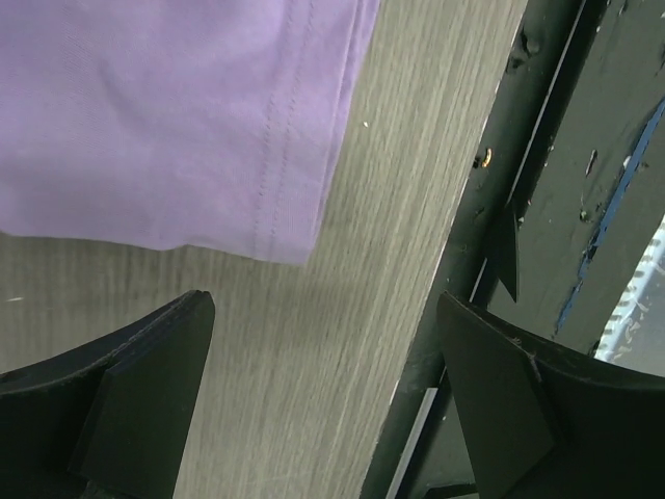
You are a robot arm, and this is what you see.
Q1. Give an estimate of the distance between the surface at (451, 472) and the surface at (214, 119).
(A) 0.272 m (B) 0.508 m
A1. A

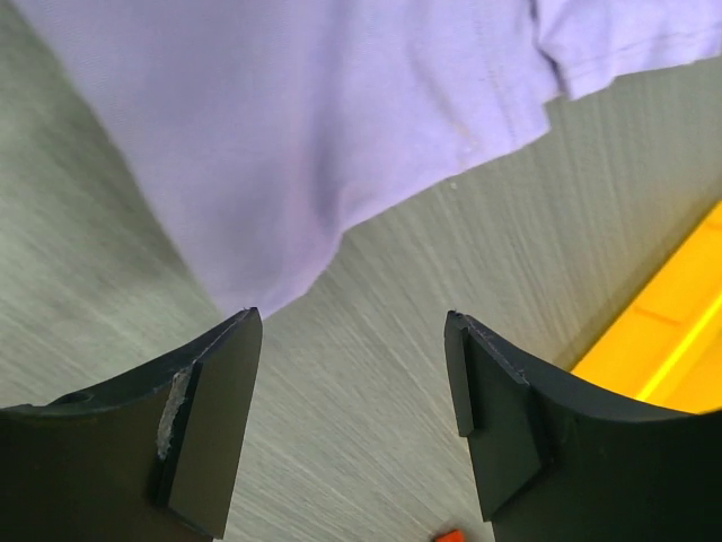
Q2. Give an estimate of the distance between the surface at (133, 87) and the surface at (539, 166).
(A) 0.237 m (B) 0.072 m (C) 0.429 m (D) 0.131 m
A2. A

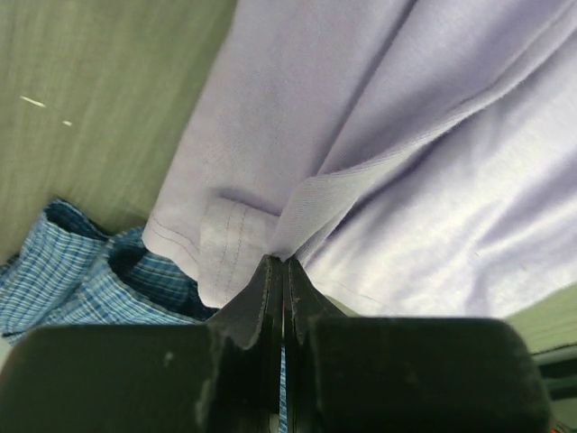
Q3. Give an estimate of the distance between the surface at (73, 70) and the surface at (492, 295).
(A) 0.237 m (B) 0.342 m
A3. A

